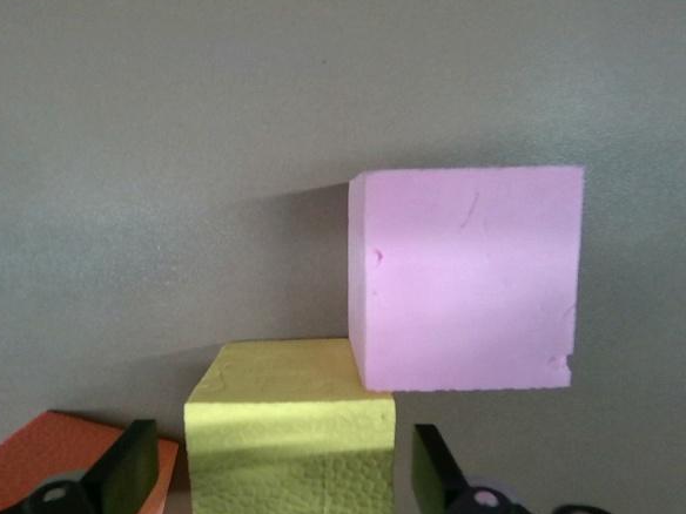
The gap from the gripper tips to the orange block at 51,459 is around 3 inches.
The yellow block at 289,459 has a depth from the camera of 5 inches.
